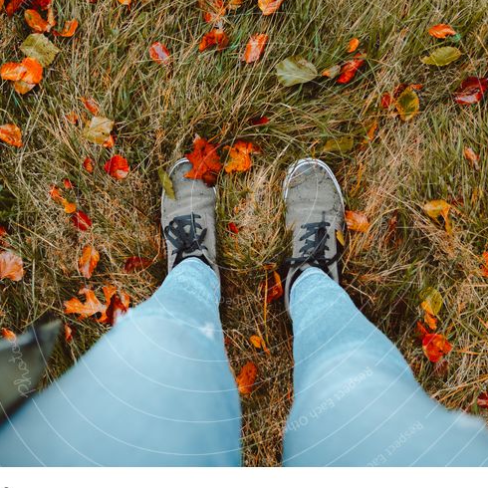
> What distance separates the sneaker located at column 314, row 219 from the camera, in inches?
29.4
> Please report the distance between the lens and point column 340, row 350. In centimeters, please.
61.8
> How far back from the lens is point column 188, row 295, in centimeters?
66.2
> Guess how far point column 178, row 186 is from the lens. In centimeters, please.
74.3
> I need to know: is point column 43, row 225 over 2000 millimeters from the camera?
no
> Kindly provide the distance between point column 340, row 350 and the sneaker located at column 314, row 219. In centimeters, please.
20.0
